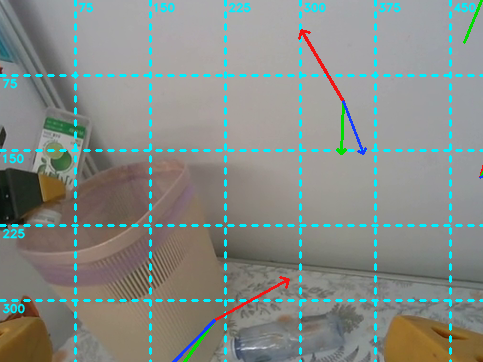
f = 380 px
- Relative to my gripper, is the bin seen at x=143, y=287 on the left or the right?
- left
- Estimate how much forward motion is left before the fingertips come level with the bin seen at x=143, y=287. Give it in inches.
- around 13.1 in
